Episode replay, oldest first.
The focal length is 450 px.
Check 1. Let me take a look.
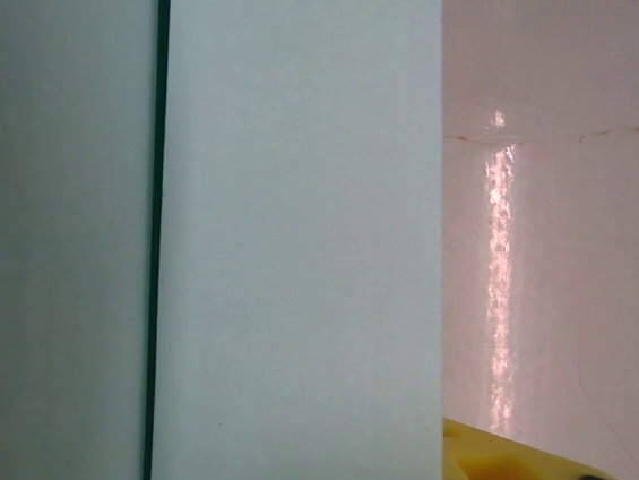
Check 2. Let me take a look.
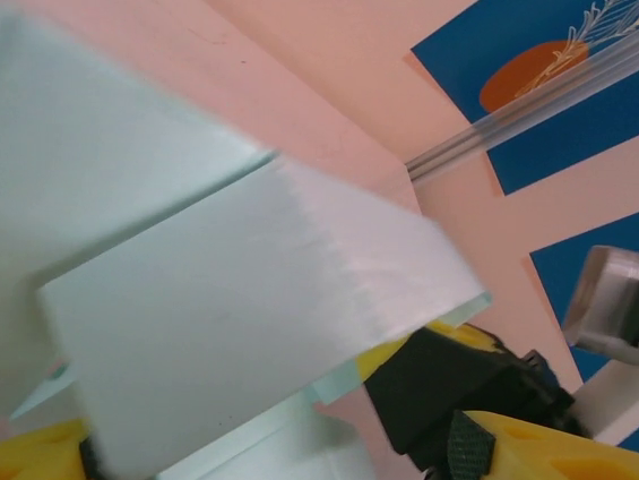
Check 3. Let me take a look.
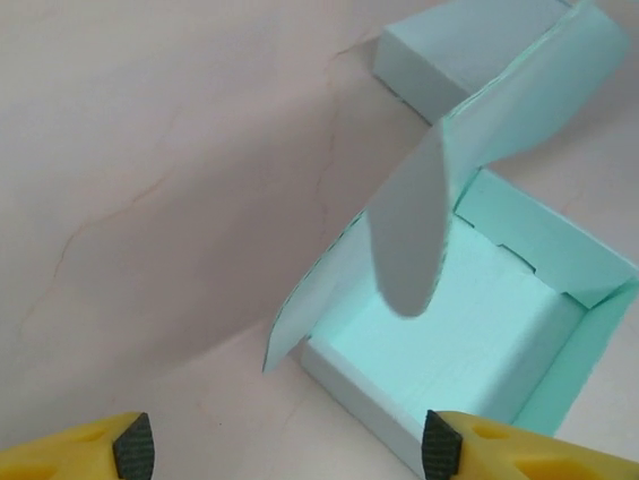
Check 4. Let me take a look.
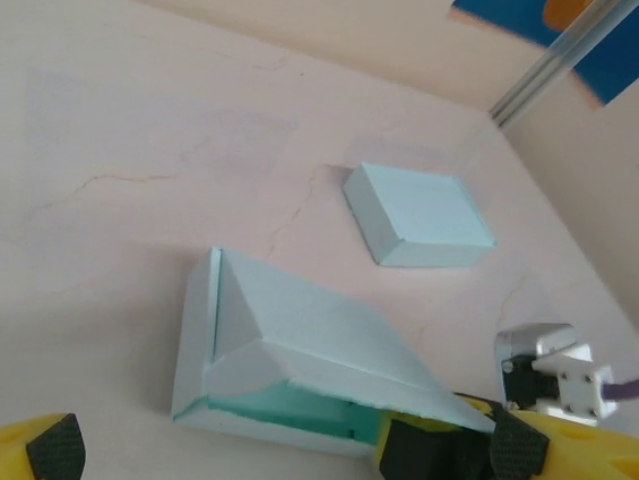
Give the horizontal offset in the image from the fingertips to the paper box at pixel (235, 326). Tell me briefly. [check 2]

I'd say 0.009 meters left.

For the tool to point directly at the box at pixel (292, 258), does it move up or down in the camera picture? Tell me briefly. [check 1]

Head up to aim at the box at pixel (292, 258).

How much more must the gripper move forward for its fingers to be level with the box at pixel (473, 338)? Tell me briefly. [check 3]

About 0.140 meters, forward only.

